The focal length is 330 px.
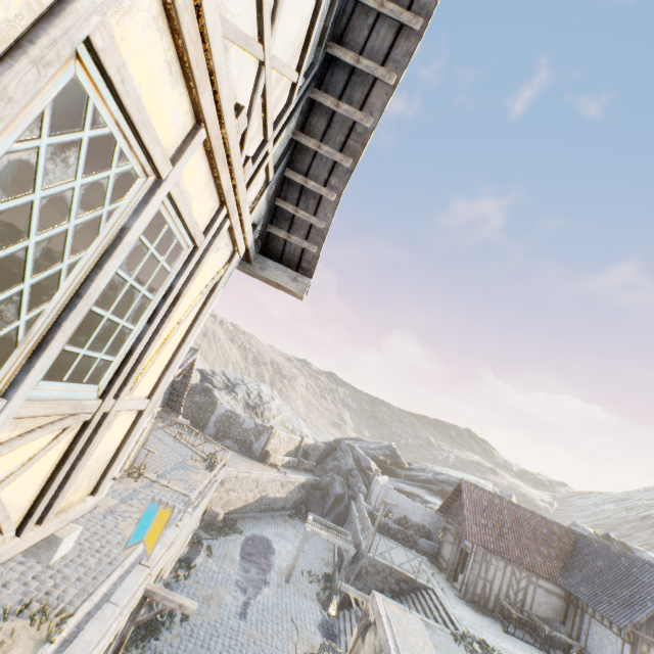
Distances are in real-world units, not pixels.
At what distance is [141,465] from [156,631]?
6192mm

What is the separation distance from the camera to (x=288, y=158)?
3.76m

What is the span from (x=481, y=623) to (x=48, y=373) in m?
22.4

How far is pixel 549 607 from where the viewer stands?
18.2 metres

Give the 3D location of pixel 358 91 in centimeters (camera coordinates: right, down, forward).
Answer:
(33, -248, 345)

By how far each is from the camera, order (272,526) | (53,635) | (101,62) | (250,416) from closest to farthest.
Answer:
(101,62) < (53,635) < (272,526) < (250,416)

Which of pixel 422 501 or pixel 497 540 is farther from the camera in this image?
pixel 422 501

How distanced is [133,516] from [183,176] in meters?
13.3

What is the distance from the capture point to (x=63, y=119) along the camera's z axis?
3.99 feet

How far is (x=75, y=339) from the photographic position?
1.83 m

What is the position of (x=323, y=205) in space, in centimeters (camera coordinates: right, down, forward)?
(-4, -147, 398)

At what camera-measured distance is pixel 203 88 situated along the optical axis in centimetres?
180

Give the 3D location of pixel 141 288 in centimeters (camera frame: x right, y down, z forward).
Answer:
(-127, -26, 224)

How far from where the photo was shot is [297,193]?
3965 millimetres

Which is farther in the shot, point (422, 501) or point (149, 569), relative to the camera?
point (422, 501)

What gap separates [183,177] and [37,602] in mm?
9392

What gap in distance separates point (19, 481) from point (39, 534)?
0.69m

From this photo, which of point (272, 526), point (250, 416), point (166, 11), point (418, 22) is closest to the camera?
point (166, 11)

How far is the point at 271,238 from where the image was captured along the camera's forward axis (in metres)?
4.29

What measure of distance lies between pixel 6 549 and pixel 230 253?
9.36 ft

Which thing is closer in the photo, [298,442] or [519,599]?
[519,599]

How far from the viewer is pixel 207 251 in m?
2.91

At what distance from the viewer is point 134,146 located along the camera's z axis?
63.1 inches
